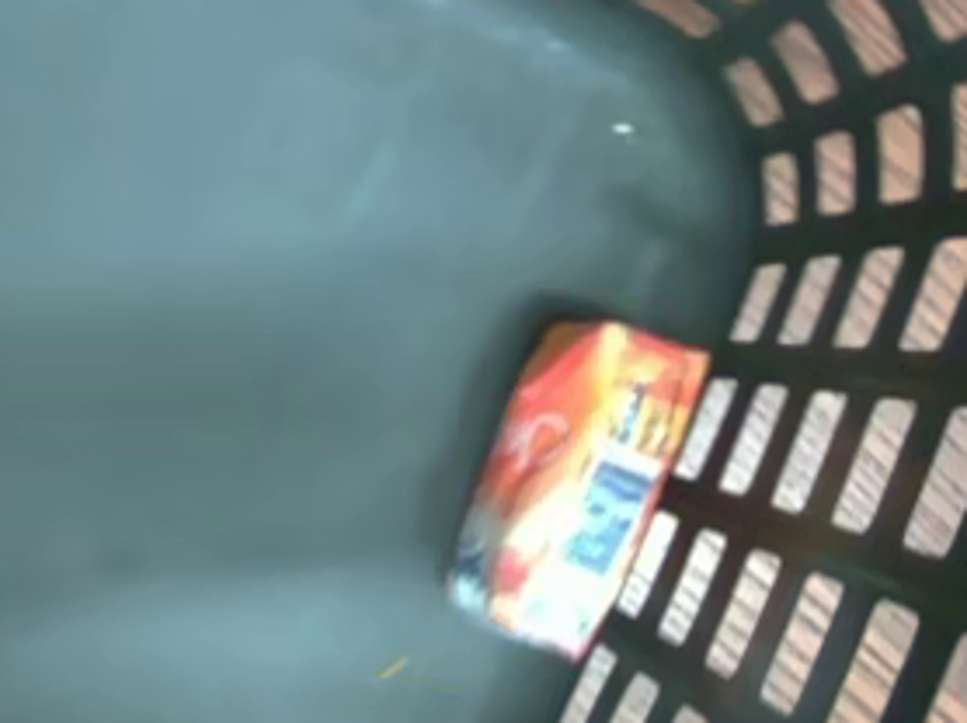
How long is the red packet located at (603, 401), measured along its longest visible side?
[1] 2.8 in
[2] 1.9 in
1

